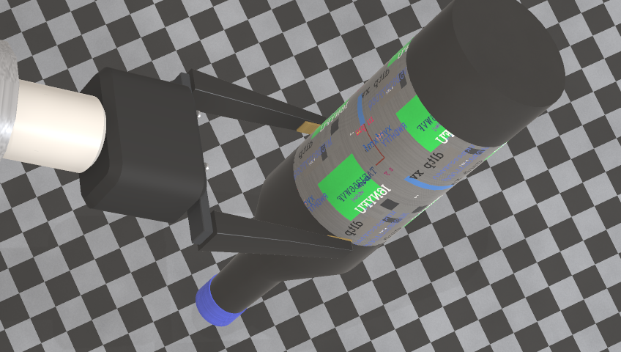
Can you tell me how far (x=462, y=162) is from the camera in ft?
2.854

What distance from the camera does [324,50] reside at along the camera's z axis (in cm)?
110.7

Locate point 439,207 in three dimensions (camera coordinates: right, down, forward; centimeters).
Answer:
(8.7, 2.1, 109.5)

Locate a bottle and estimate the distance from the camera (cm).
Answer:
(400, 143), 86.7 cm

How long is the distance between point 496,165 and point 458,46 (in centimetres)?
28.8

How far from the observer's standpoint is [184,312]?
1.066 metres

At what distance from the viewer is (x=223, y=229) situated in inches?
33.98

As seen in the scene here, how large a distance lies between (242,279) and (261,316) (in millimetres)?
72

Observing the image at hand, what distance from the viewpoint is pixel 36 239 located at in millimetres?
1066

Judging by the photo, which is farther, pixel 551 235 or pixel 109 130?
pixel 551 235

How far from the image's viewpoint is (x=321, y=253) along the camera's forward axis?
912 millimetres

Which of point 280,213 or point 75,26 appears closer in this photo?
point 280,213

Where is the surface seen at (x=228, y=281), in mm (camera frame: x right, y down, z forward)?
(-51, 66, 1014)

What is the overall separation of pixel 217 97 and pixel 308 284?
20.4 cm

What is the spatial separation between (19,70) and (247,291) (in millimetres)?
225

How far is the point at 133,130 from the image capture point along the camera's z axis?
84.8cm

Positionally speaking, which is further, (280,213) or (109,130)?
(280,213)

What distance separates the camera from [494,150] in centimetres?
87.3
